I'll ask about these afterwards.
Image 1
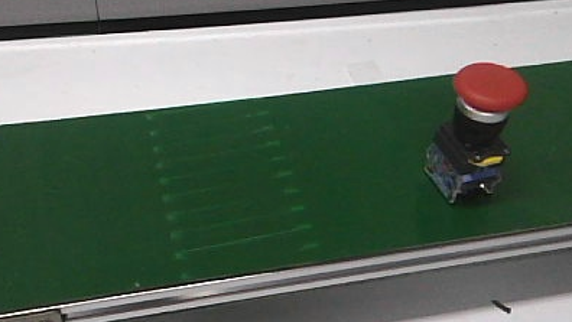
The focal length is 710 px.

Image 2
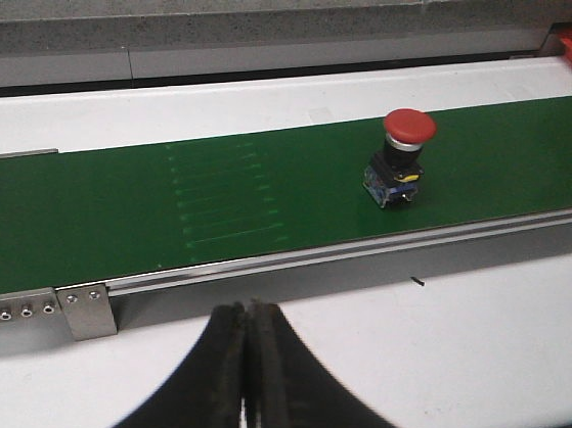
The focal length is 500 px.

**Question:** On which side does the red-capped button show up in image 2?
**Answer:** Right.

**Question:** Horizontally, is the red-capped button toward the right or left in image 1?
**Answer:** Right.

